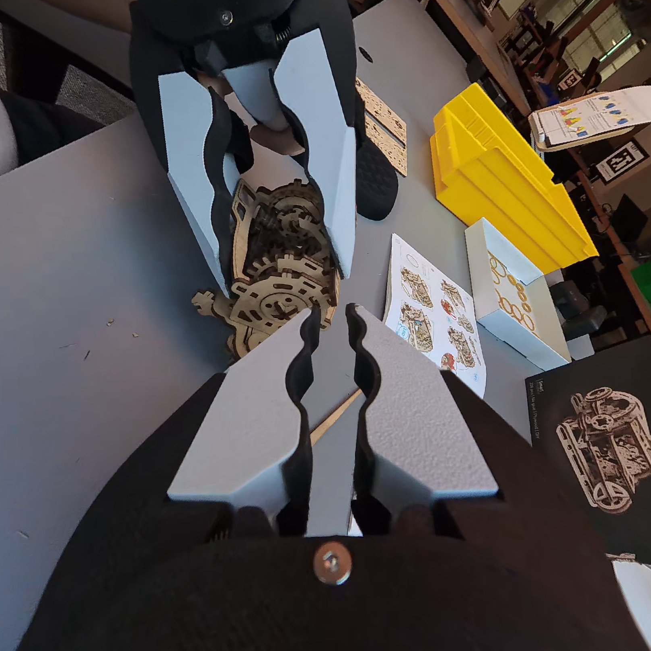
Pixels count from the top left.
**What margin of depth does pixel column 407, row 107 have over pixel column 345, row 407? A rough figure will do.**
15 inches

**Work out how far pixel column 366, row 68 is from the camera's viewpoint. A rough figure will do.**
23 inches

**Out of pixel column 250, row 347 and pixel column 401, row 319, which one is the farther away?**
pixel column 401, row 319

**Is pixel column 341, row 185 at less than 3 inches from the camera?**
no

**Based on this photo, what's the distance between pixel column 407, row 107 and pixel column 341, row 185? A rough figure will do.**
24 inches

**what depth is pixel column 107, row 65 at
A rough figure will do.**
15 inches

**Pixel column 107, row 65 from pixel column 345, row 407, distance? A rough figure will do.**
18 inches

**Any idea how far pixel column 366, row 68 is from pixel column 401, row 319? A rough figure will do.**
21 inches

